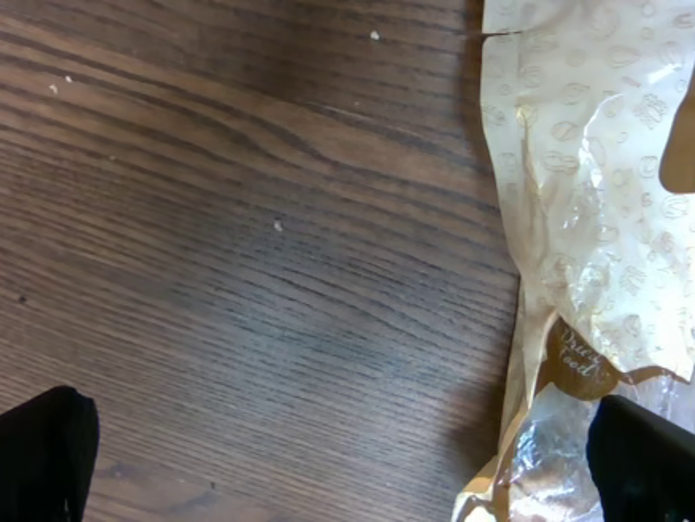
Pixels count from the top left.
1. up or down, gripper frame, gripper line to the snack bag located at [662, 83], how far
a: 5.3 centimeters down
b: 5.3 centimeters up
b
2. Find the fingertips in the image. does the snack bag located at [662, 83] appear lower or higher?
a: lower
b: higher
b
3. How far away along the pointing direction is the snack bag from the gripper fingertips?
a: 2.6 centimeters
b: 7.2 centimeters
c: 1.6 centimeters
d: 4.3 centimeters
d
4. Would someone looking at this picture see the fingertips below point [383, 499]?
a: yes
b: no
b
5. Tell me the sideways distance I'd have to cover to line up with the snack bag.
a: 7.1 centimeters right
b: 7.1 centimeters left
a
